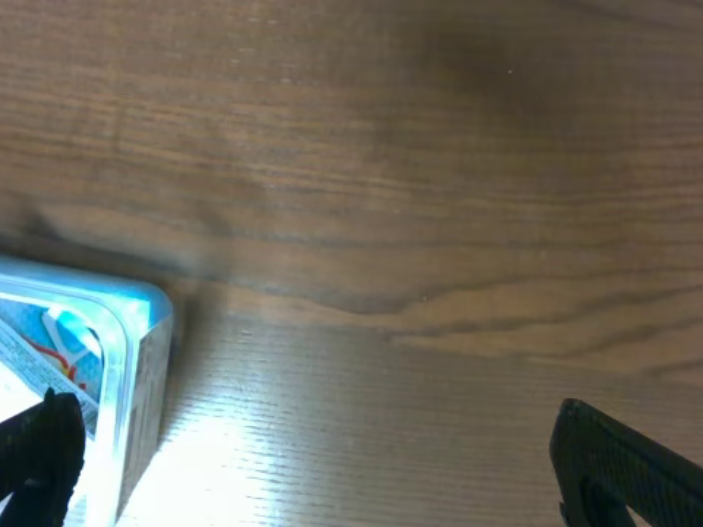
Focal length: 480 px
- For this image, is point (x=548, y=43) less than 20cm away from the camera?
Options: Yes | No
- No
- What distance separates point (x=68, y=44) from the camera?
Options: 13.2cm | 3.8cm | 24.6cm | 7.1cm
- 24.6cm
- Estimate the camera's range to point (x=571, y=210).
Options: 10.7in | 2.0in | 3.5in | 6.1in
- 10.7in
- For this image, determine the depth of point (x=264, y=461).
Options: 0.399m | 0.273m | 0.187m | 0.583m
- 0.273m
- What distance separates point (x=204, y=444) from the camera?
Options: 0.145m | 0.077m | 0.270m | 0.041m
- 0.270m
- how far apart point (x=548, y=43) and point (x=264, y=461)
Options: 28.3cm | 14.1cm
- 28.3cm
